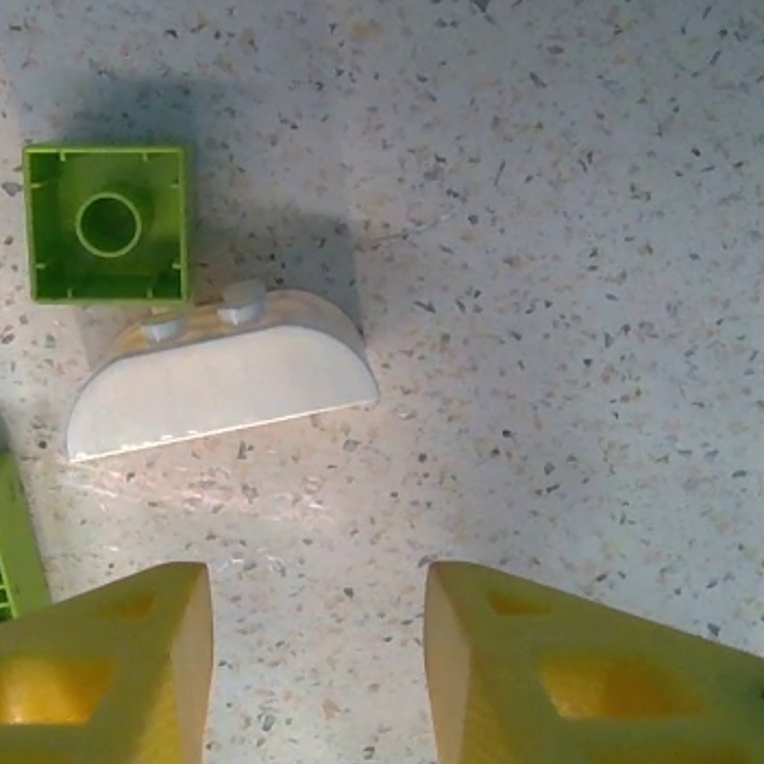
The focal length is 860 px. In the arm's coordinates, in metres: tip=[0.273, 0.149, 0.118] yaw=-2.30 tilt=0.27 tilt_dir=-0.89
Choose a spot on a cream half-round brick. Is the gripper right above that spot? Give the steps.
Cream half-round brick: at (223, 390)
Where the gripper would land: (299, 391)
Offset right in the picture: about -0.016 m
Offset up in the picture: about 0.001 m
Picture right, in the arm's axes = (cos(yaw), sin(yaw)) = (cos(-2.30), sin(-2.30)) = (-0.666, -0.746)
Picture up, in the arm's axes = (-sin(yaw), cos(yaw)) = (0.746, -0.666)
Move = offset right * picture right + offset up * picture up = -0.016 * (-0.666, -0.746) + 0.001 * (0.746, -0.666) = (0.011, 0.011) m
Target = tip + move = (0.273, 0.149) + (0.011, 0.011) = (0.284, 0.160) m
Length of the move = sqrt(0.011^2 + 0.011^2) = 0.016 m
Lined up (within 0.02 m)? 0.016 < 0.02, so yes
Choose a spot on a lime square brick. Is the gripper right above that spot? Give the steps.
Lime square brick: at (112, 220)
Where the gripper would land: (299, 391)
Offset right in the picture: about -0.038 m
Offset up in the picture: about 0.033 m
Picture right, in the arm's axes = (cos(yaw), sin(yaw)) = (cos(-2.30), sin(-2.30)) = (-0.666, -0.746)
Picture up, in the arm's axes = (-sin(yaw), cos(yaw)) = (0.746, -0.666)
Move = offset right * picture right + offset up * picture up = -0.038 * (-0.666, -0.746) + 0.033 * (0.746, -0.666) = (0.050, 0.006) m
Target = tip + move = (0.273, 0.149) + (0.050, 0.006) = (0.323, 0.155) m
Length of the move = sqrt(0.050^2 + 0.006^2) = 0.050 m
Lined up (within 0.02 m)? 0.050 >= 0.02, so no
